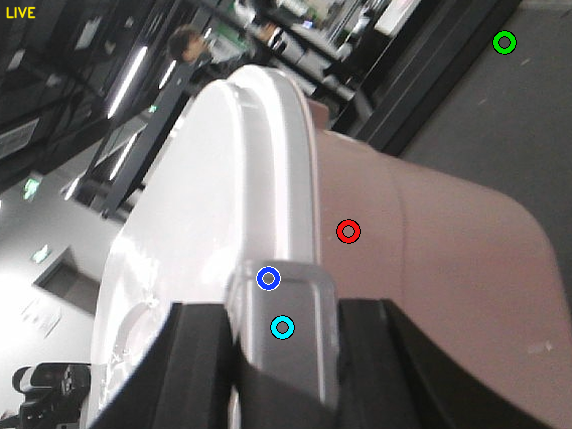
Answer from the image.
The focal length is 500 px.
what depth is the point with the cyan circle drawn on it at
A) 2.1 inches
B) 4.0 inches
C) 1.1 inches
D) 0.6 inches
B)
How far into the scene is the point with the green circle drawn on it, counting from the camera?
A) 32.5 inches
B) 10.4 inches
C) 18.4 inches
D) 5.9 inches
A)
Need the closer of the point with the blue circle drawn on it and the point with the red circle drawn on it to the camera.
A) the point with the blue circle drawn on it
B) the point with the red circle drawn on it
A)
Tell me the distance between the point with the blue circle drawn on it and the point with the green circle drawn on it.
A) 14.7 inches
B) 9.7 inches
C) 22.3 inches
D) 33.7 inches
D)
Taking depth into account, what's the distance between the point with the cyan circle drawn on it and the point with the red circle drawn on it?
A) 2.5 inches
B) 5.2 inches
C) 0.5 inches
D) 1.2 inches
A)
